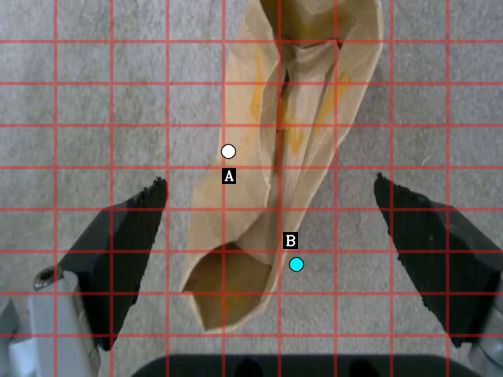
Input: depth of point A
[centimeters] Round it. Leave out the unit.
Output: 20
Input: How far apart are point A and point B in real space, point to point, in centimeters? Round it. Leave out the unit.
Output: 9
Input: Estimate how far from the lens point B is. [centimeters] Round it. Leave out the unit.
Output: 20
